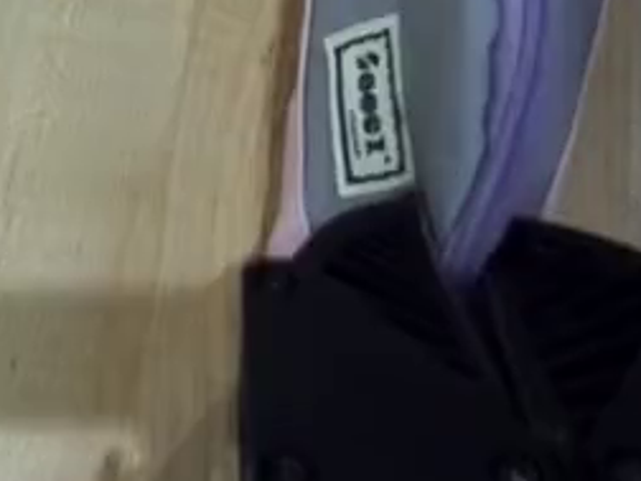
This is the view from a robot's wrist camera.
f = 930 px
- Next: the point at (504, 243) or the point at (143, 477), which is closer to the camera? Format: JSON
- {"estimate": "point at (504, 243)"}
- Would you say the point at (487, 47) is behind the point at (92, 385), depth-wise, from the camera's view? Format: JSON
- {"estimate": false}
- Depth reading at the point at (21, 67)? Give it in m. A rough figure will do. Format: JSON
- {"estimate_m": 0.25}
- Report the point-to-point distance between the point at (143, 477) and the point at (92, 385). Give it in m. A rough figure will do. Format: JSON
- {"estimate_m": 0.03}
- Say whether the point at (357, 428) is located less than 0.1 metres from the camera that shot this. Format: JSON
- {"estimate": false}
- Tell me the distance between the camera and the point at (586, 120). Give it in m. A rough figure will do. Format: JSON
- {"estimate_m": 0.29}
